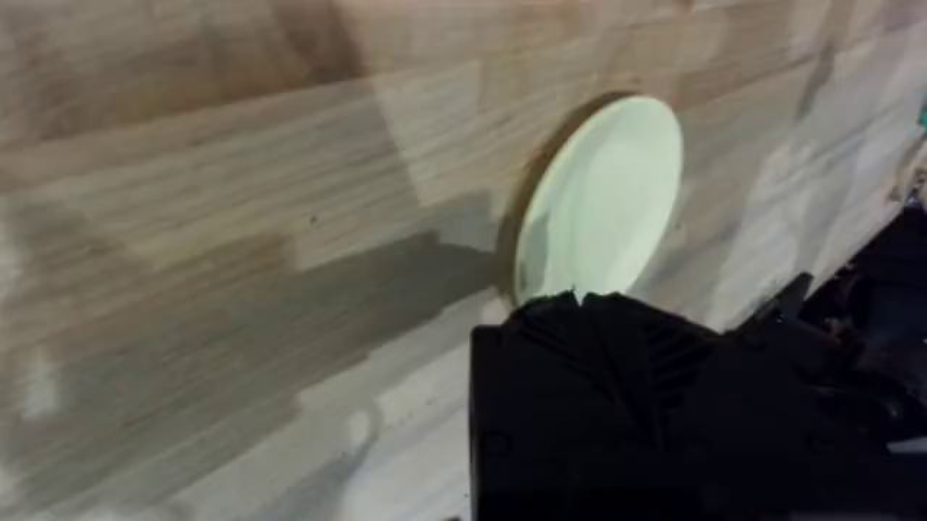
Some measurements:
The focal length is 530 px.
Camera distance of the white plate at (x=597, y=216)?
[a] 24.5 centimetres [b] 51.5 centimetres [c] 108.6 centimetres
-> [a]
